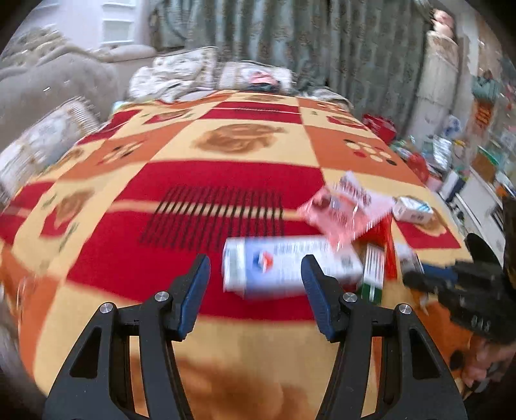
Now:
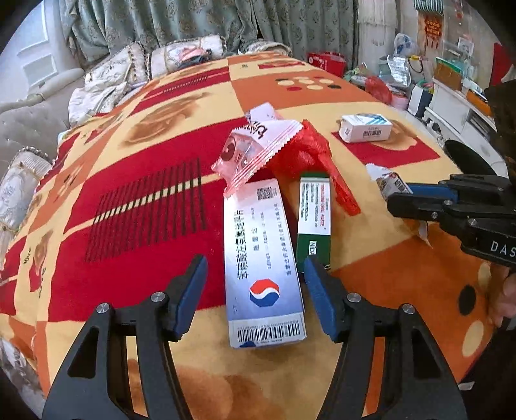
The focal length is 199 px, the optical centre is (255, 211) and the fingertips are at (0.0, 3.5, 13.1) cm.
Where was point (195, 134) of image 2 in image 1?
[274, 167]
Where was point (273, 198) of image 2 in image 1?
[349, 252]
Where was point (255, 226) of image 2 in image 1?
[327, 268]
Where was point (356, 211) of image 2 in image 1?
[394, 276]
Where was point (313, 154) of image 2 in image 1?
[382, 227]
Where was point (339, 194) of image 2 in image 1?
[387, 260]
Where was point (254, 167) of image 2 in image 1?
[357, 230]
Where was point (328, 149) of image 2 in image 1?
[390, 224]
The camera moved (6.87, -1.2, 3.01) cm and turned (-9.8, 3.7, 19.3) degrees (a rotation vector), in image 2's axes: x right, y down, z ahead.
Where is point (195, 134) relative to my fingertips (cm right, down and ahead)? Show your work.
Same point in image 1: (274, 167)
Lens distortion: too large to triangulate
Estimated depth: about 27.9 cm
Right of the camera: about -9.2 cm
Down from the camera: about -11.8 cm
Offset = (right, down, depth) - fingertips = (-9.2, -11.8, 27.9) - (0.0, 3.5, 13.1) = (-9.2, -15.3, 14.8) cm
Between the fingers? no
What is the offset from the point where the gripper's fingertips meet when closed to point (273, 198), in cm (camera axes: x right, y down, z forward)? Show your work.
Same point in image 1: (349, 252)
Lens distortion: too large to triangulate
Estimated depth: about 15.4 cm
Right of the camera = (x - centre x) * depth / focal length = (273 - 255) * 15.4 / 199 = 1.4 cm
Down from the camera = (y - centre y) * depth / focal length = (198 - 211) * 15.4 / 199 = -1.0 cm
Offset = (right, down, depth) - fingertips = (1.4, -1.0, 15.4) - (0.0, 3.5, 13.1) = (1.4, -4.5, 2.3) cm
Between the fingers? no
